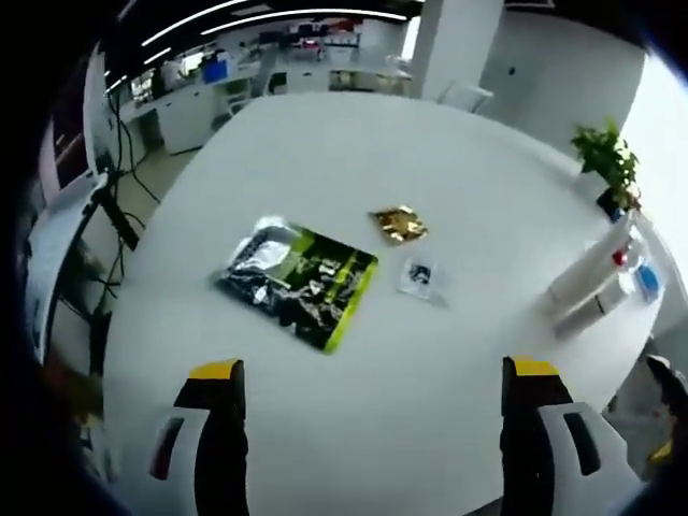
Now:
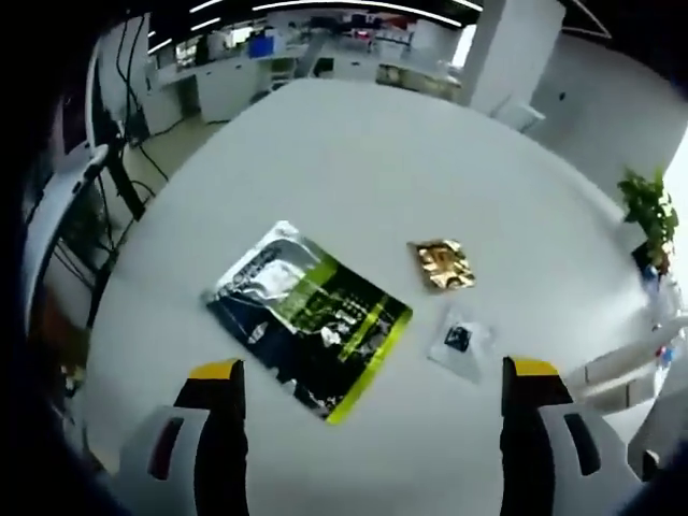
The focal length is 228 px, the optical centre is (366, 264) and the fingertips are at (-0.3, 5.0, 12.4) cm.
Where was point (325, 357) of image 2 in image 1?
[314, 301]
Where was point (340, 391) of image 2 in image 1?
[330, 325]
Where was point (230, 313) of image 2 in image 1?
[236, 285]
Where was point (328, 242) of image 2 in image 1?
[305, 222]
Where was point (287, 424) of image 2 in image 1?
[290, 359]
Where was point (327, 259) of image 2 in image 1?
[306, 233]
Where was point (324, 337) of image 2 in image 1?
[312, 287]
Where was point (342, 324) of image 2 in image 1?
[324, 276]
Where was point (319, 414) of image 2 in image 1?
[316, 346]
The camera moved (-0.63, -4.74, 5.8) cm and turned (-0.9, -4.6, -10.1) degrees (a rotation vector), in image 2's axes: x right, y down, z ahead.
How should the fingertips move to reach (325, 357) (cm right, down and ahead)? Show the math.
In image 1: (314, 301)
Lens distortion: too large to triangulate
Depth ~ 16.5 cm
Right of the camera ~ -3.2 cm
Down from the camera ~ 7.3 cm
Offset = (right, down, depth) - fingertips = (-3.2, 7.3, 16.5) - (-0.3, 5.0, 12.4) = (-2.9, 2.3, 4.1) cm
Would the fingertips close on that exact spot? no
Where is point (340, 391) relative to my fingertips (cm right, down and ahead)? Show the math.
In image 1: (330, 325)
Lens distortion: too large to triangulate
Depth ~ 15.2 cm
Right of the camera ~ -2.0 cm
Down from the camera ~ 9.7 cm
Offset = (right, down, depth) - fingertips = (-2.0, 9.7, 15.2) - (-0.3, 5.0, 12.4) = (-1.7, 4.7, 2.8) cm
Would the fingertips close on that exact spot? no
